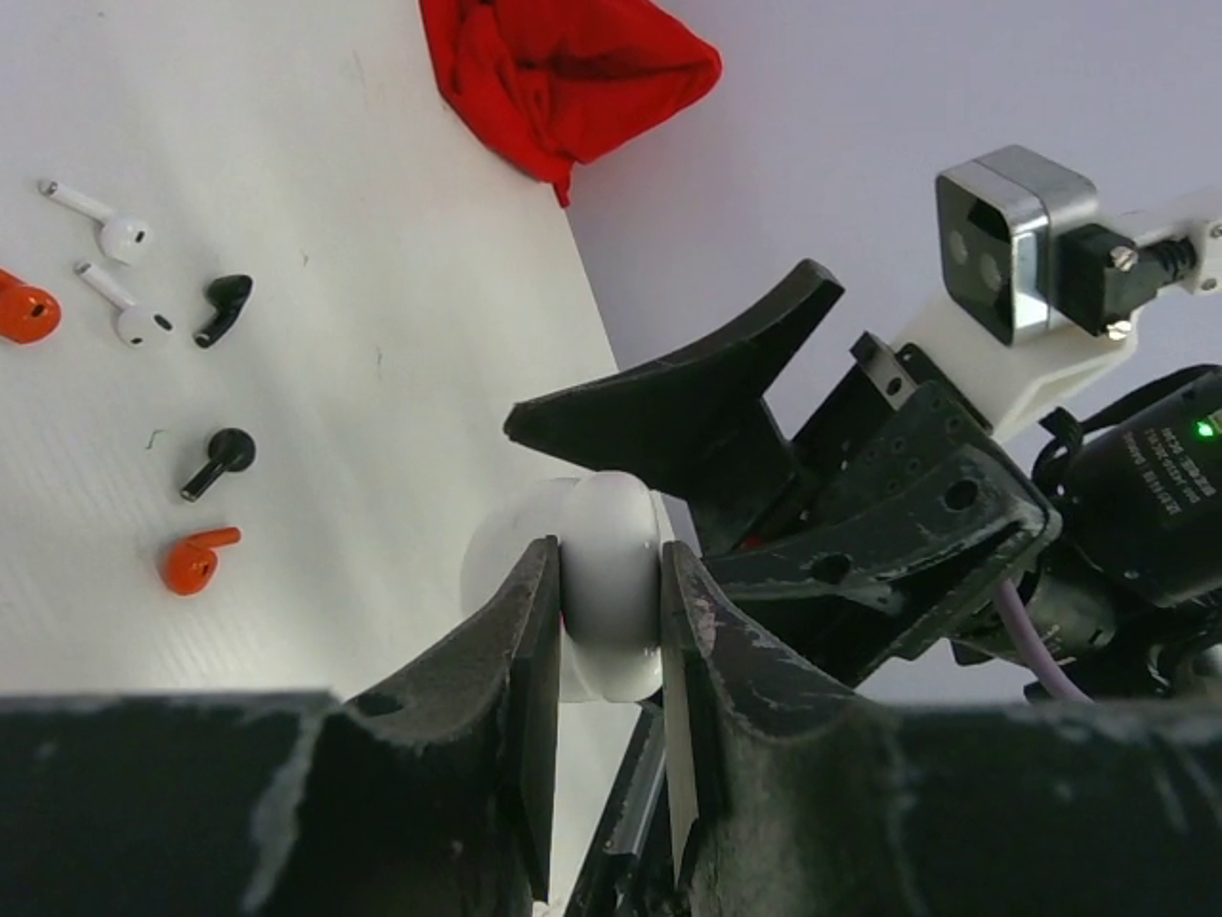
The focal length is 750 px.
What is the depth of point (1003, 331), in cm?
20.0
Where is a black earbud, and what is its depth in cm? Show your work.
Position in the image: (231, 291)
Edges: (199, 346), (237, 275)
Span in pixels = sqrt((237 - 199)^2 + (346 - 275)^2) = 81 px
Actual span ≈ 3.1 cm
Depth = focal length * actual span / span in pixels = 750 * 3.1 / 81 = 28.7 cm
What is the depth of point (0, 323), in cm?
20.3
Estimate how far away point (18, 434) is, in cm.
20.4
